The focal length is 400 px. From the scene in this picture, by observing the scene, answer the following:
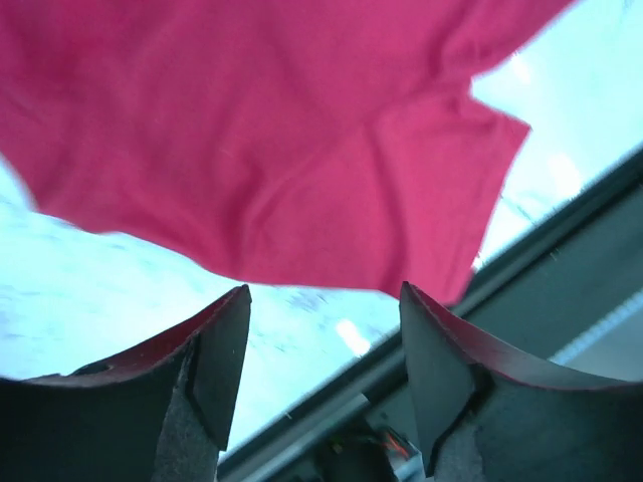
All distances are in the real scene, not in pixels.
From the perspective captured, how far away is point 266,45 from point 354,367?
0.260 meters

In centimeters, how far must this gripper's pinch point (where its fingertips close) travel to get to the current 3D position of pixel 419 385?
5.2

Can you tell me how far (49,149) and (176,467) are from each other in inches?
8.59

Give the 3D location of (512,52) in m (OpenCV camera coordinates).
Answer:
(0.128, -0.131, 0.269)

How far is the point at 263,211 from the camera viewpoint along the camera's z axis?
26.8cm

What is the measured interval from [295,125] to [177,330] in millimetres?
184

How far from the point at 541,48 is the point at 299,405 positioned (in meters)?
0.340

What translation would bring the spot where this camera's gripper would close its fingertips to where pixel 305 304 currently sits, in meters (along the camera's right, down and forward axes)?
(-0.015, 0.030, 0.160)

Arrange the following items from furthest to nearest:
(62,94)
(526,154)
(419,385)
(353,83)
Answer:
(526,154)
(353,83)
(62,94)
(419,385)

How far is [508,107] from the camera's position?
28.8cm

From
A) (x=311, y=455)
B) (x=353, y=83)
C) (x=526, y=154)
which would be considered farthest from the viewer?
(x=311, y=455)

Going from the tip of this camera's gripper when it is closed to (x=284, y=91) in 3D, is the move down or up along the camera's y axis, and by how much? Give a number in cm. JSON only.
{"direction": "up", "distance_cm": 11.2}

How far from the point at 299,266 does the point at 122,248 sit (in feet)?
0.397

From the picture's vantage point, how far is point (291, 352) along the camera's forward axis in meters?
0.323

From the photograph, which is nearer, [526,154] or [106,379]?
[106,379]

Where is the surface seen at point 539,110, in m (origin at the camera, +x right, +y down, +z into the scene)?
(0.160, -0.100, 0.295)

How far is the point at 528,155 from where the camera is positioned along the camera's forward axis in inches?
12.12

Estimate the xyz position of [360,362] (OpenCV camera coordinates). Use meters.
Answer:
(0.029, 0.105, 0.345)

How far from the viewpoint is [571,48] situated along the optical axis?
28.3 centimetres

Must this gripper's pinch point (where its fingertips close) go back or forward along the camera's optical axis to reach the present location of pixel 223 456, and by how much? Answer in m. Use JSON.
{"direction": "back", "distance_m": 0.043}

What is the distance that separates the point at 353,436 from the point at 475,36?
33.7 centimetres

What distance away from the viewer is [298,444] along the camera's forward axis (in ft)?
1.172

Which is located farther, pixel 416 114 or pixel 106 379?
pixel 416 114

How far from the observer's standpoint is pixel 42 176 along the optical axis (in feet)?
0.745

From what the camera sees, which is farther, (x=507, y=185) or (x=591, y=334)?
(x=591, y=334)

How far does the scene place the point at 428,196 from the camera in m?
0.296

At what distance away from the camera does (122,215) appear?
0.243 m
